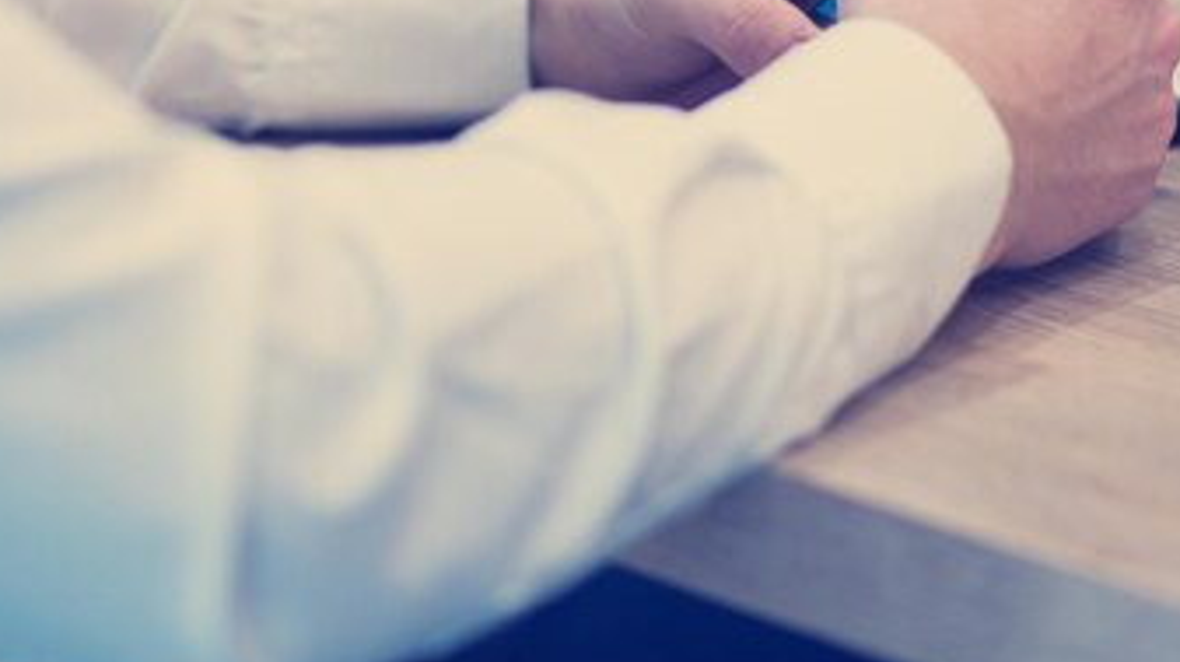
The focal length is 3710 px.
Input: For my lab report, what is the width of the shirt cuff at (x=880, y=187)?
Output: 3.4 inches
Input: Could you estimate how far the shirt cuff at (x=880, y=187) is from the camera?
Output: 35.8 inches
